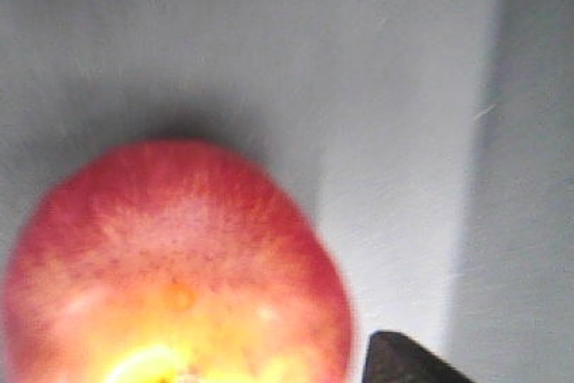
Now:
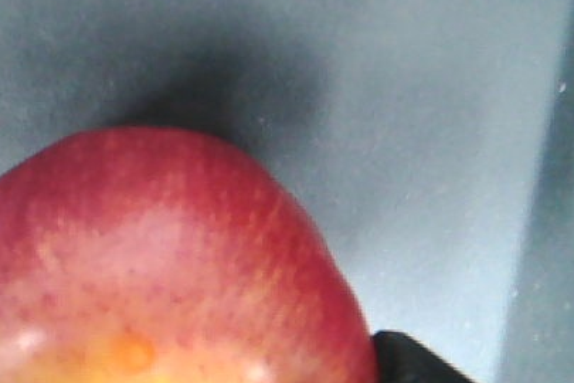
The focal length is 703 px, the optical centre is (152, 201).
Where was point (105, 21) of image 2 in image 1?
[129, 58]
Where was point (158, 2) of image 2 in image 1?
[171, 43]
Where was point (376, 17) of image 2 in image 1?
[339, 59]
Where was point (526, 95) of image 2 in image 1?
[454, 120]
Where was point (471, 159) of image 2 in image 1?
[413, 170]
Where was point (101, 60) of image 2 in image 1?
[125, 88]
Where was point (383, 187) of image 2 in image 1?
[346, 191]
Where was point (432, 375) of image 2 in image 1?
on the gripper
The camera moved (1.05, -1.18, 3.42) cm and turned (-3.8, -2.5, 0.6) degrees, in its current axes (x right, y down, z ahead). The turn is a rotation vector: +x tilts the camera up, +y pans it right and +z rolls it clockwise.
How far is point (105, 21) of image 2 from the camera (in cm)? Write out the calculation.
In image 1: (129, 58)
Lens distortion: small
Corrected for the turn = (129, 58) rotated by (3.8, 2.5, -0.6) degrees = (158, 9)
Disparity in x = 158 − 105 = 53 px
Pixels from centre = 158 − 152 = 6 px
Depth = (focal length × move right − pixels from centre × move ahead) ÷ disparity = (703 × 1.05 − 6 × 3.42) ÷ 53 = (738.15 − 20.52) ÷ 53 = 717.63 ÷ 53 = 13.5 cm
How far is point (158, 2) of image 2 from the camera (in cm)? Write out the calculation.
In image 1: (171, 43)
Lens distortion: small
Corrected for the turn = (171, 43) rotated by (3.8, 2.5, -0.6) degrees = (200, -8)
Disparity in x = 200 − 158 = 42 px
Pixels from centre = 200 − 152 = 48 px
Depth = (focal length × move right − pixels from centre × move ahead) ÷ disparity = (703 × 1.05 − 48 × 3.42) ÷ 42 = (738.15 − 164.16) ÷ 42 = 573.99 ÷ 42 = 13.7 cm
